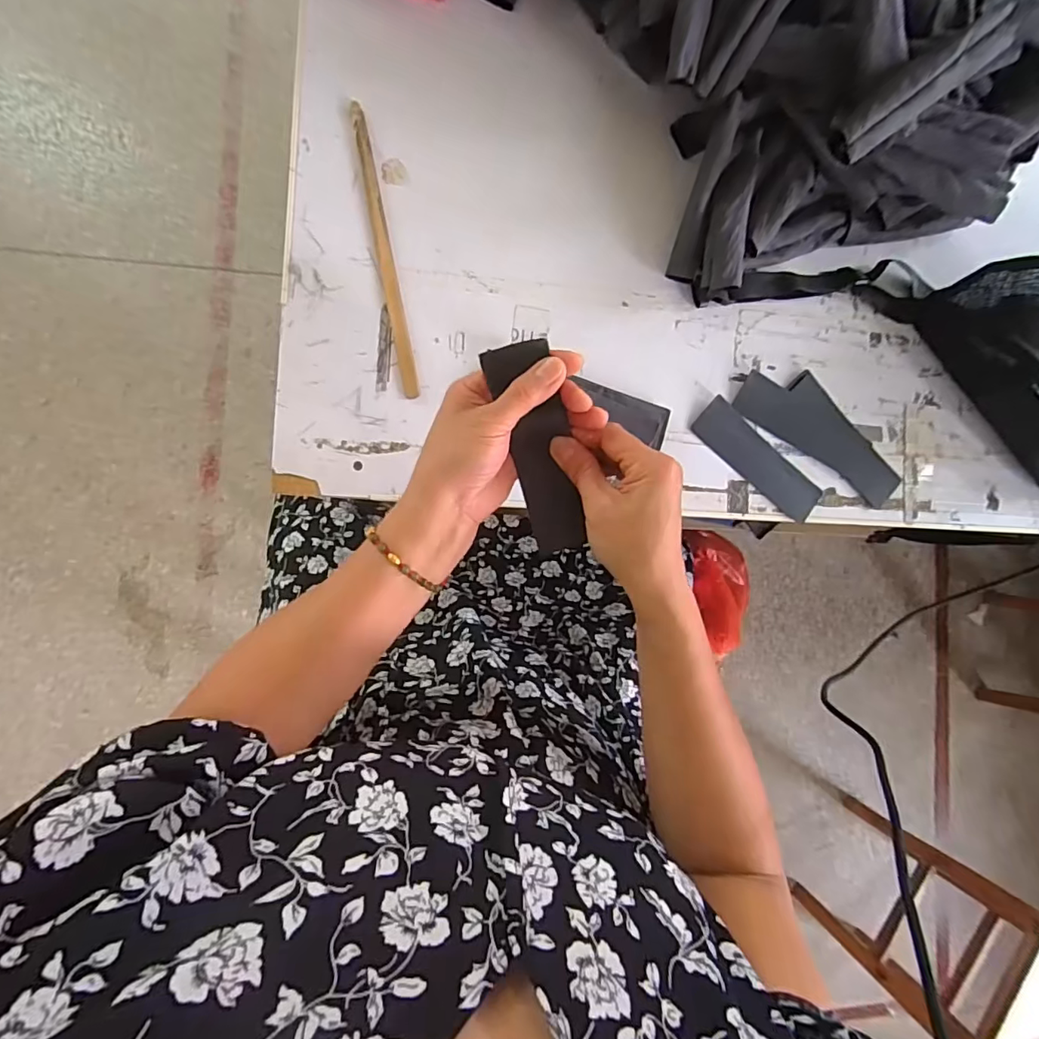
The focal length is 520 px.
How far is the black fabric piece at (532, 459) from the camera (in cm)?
35.7
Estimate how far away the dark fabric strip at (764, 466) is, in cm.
51.9
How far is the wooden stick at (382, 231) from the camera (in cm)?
47.0
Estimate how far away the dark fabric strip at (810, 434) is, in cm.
52.6
